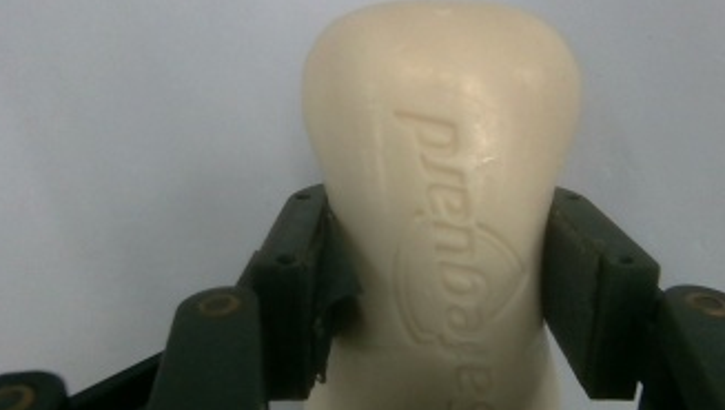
- Tell me by how much the point at (123, 116) is farther from the camera than the point at (475, 271). I need it in mm.
- about 65 millimeters
- How far apart are the point at (123, 116) and the point at (475, 271) in real space, point to point in mm?
- about 113 millimeters
- Estimate the distance between the camera and the point at (437, 169). I need it in mm.
- about 72 millimeters
- Am I right that the point at (94, 12) is closer to the camera than the point at (646, 324), or not?
- no
